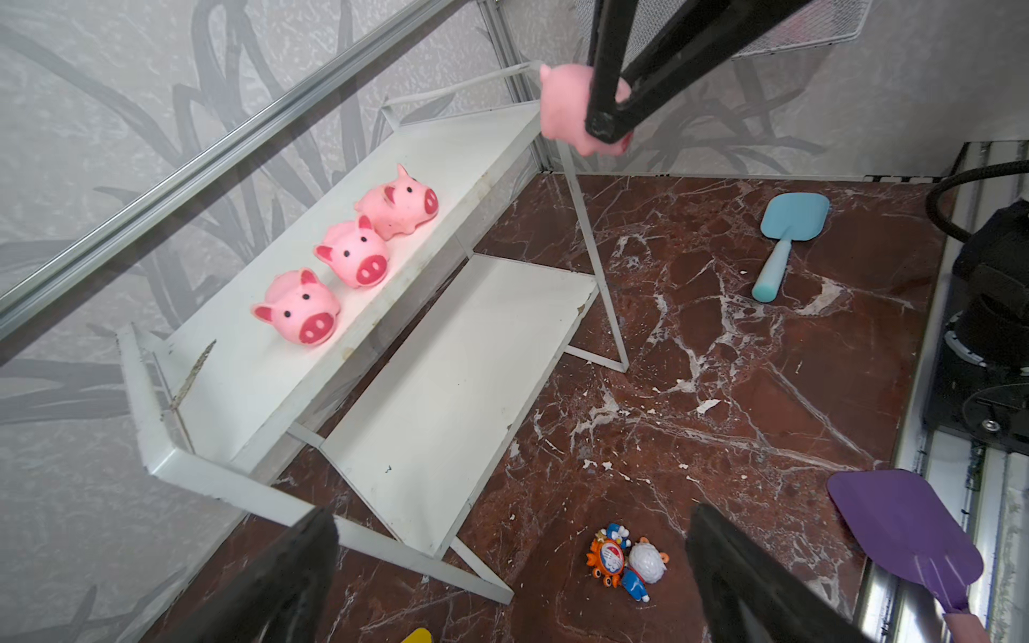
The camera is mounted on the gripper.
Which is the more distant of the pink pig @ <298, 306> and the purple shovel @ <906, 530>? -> The purple shovel is further.
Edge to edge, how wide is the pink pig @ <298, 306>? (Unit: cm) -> Maybe 4.2 cm.
